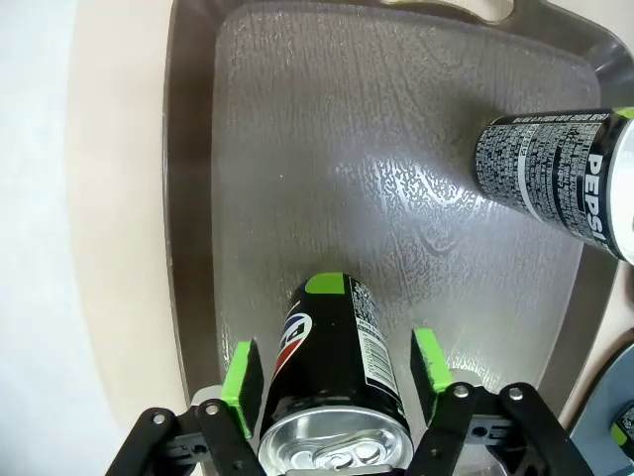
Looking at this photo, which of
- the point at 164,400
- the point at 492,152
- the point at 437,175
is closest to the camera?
the point at 492,152

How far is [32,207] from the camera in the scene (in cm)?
20.5

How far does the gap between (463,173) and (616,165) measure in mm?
119

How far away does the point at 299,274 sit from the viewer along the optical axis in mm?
212

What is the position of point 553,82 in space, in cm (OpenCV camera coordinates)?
(14.7, -10.0, 17.4)

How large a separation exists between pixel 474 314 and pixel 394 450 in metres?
0.14

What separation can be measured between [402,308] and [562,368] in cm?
14.8

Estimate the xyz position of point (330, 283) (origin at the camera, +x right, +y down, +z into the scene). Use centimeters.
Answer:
(0.7, 2.1, 18.6)

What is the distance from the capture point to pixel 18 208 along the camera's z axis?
8.09 inches

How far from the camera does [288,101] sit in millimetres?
184

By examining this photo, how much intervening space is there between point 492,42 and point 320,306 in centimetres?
17.8

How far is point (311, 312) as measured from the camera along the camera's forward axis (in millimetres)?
157

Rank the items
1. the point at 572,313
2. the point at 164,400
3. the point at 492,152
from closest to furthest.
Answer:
the point at 492,152, the point at 572,313, the point at 164,400

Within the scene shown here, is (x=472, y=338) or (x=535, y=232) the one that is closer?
(x=535, y=232)

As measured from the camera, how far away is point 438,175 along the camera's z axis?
193mm

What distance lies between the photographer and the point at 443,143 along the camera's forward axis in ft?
0.62

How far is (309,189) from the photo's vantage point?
7.77 inches

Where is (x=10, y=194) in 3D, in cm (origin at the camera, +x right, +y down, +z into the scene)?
(-23.6, -3.7, 20.2)

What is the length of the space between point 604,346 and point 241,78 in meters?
0.35

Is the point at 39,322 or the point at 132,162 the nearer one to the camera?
the point at 132,162

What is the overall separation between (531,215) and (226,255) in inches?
6.55

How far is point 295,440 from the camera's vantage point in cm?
10.0

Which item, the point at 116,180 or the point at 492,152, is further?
the point at 116,180
